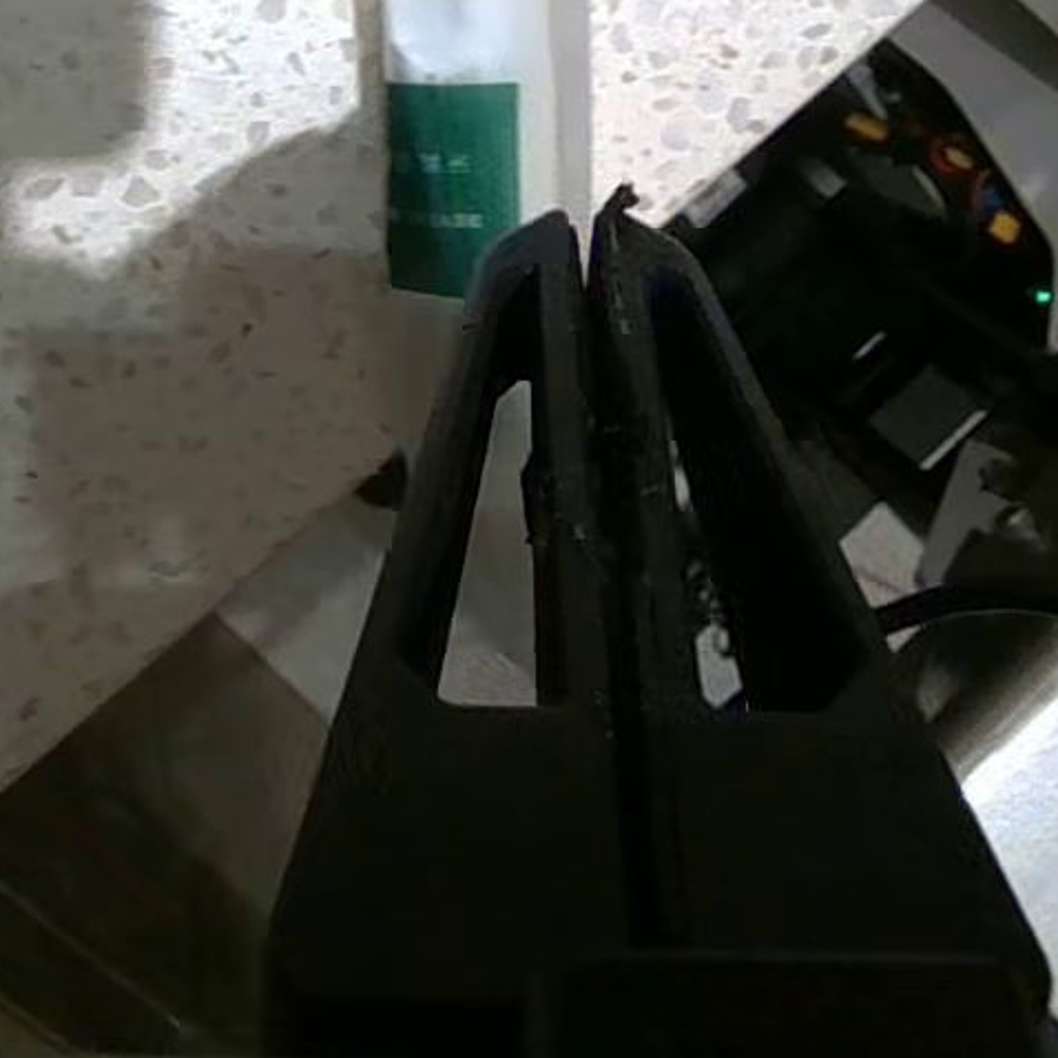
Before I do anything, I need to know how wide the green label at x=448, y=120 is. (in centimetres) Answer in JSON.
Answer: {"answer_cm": 1.7}
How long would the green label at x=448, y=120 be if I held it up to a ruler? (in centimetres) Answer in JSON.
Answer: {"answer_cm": 2.7}
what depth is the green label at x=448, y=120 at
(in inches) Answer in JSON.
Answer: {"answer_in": 7.2}
